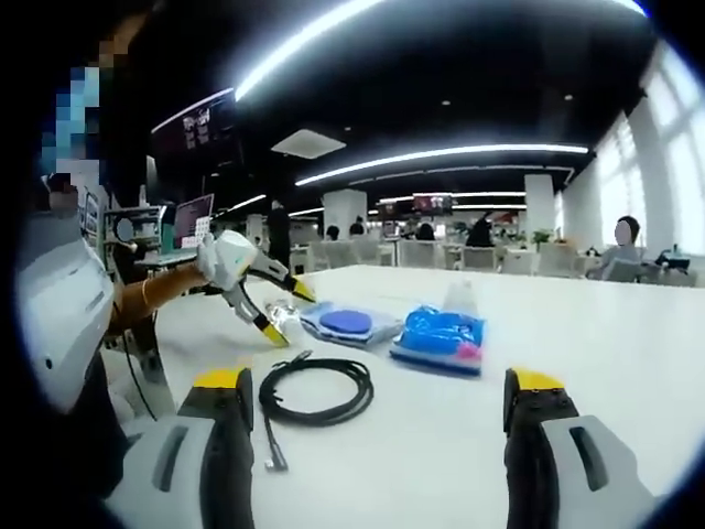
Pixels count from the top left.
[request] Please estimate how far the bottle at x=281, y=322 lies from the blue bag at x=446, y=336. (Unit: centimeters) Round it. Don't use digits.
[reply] Twenty-six centimetres
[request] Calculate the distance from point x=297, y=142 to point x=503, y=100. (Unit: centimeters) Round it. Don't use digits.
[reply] Three hundred fifty-nine centimetres
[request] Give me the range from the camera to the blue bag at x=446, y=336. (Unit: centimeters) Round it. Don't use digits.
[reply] Twenty-nine centimetres
